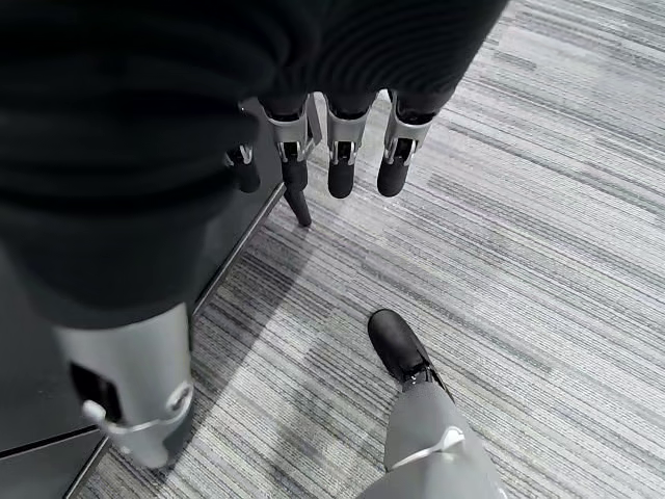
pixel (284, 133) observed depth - 15.5 centimetres.
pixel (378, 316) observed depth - 55.0 centimetres.
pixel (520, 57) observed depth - 67.3 centimetres.
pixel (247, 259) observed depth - 63.1 centimetres.
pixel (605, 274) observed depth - 54.5 centimetres.
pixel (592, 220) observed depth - 57.0 centimetres.
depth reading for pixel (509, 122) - 63.6 centimetres.
